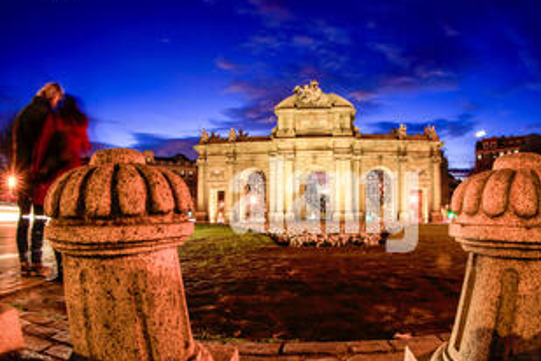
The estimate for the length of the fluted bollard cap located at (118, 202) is 16 in.
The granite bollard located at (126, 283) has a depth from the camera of 41 in.
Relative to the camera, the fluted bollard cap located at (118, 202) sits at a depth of 40 in.
